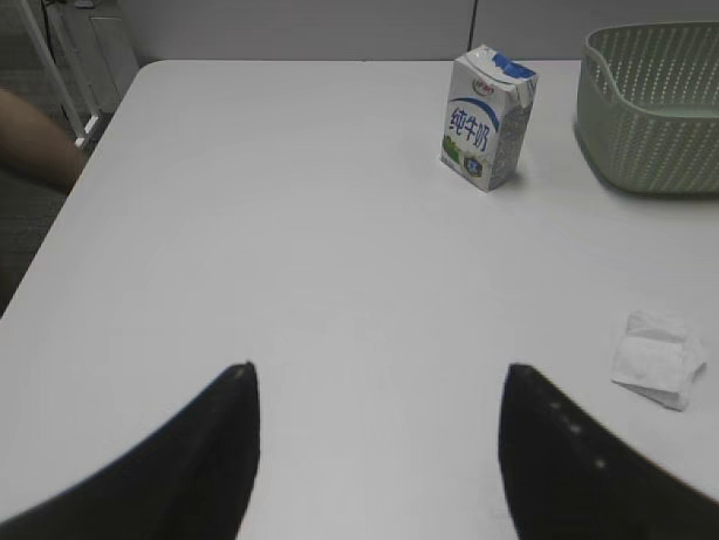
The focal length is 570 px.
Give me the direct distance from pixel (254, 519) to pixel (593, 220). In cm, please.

35.4 centimetres

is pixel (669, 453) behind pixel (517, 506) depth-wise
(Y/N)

Y

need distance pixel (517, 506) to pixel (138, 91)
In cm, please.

64.3 centimetres

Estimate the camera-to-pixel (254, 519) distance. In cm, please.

33.8 centimetres

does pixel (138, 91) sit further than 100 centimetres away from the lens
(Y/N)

N

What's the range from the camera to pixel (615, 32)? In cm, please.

52.8 centimetres

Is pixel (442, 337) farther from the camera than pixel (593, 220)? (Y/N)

N

